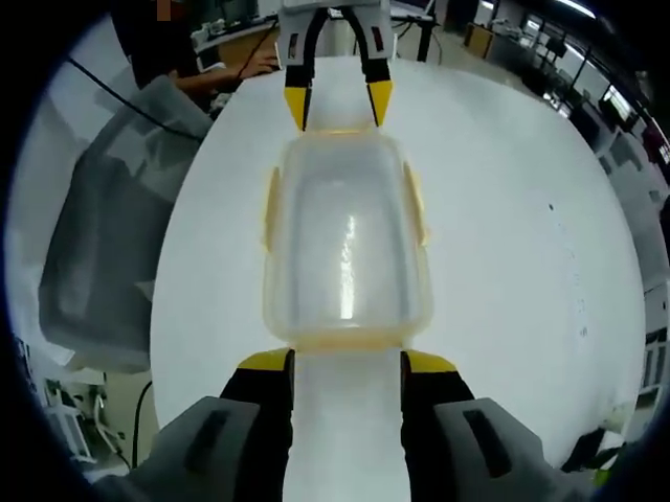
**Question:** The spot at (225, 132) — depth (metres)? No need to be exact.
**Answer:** 0.31

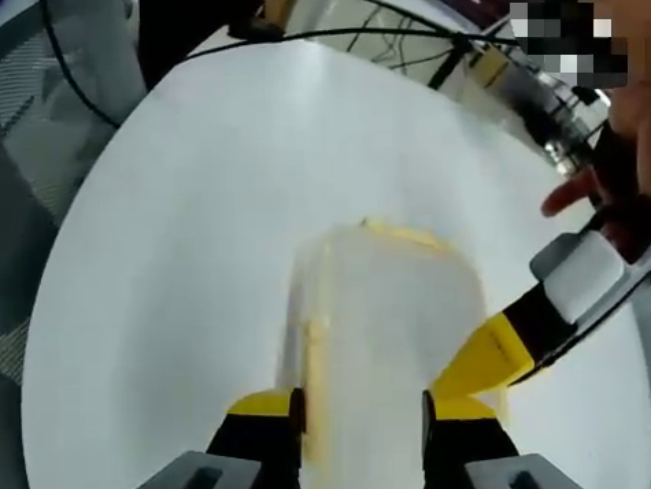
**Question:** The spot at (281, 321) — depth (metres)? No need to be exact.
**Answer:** 0.19

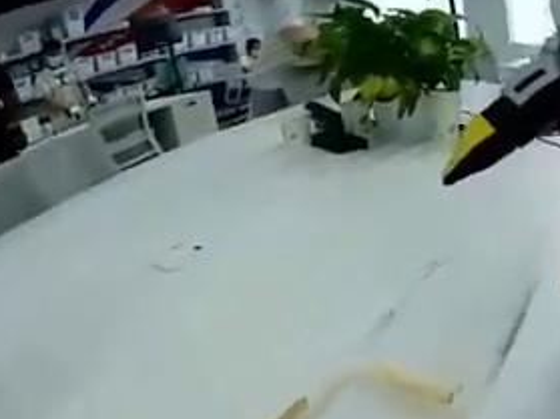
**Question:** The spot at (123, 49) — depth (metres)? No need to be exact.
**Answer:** 5.41

